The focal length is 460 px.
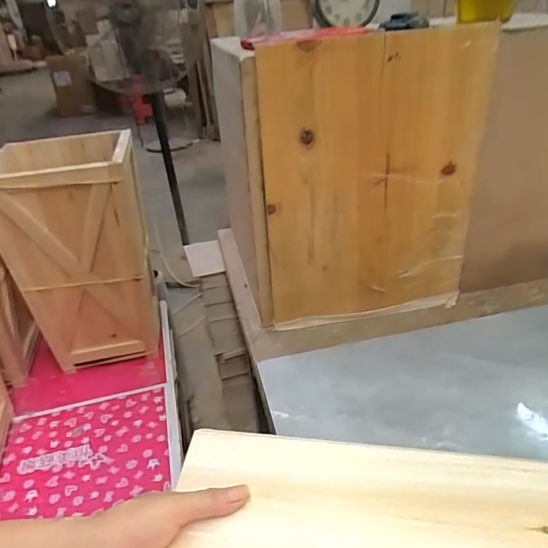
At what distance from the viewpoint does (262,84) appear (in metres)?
0.491

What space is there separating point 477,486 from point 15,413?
2.821 feet

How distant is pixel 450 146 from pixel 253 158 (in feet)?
0.820

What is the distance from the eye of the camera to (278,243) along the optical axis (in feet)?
2.023

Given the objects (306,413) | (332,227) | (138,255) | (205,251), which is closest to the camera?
(306,413)

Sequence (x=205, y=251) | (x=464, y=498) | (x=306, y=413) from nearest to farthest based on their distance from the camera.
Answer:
(x=464, y=498) → (x=306, y=413) → (x=205, y=251)

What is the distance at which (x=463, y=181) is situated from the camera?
1.997 feet

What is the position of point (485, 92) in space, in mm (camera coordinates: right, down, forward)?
(255, -219, 552)

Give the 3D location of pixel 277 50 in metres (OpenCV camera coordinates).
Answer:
(0.004, -0.238, 0.489)

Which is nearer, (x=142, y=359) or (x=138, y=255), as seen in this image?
(x=138, y=255)

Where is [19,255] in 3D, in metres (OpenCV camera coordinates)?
(-0.460, -0.034, 0.830)

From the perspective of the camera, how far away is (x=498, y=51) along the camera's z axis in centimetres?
53.5

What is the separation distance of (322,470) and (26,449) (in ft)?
2.140

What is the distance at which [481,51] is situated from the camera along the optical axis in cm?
53.2

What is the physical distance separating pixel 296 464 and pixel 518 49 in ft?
1.742

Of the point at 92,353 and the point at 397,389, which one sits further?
the point at 92,353

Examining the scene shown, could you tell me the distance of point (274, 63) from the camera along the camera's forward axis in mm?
488

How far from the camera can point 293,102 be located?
0.516m

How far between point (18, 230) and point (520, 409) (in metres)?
0.809

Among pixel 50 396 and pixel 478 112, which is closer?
pixel 478 112

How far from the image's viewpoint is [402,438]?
1.592 feet

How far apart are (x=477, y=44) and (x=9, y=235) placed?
30.59 inches

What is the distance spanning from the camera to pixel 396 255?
0.646 meters
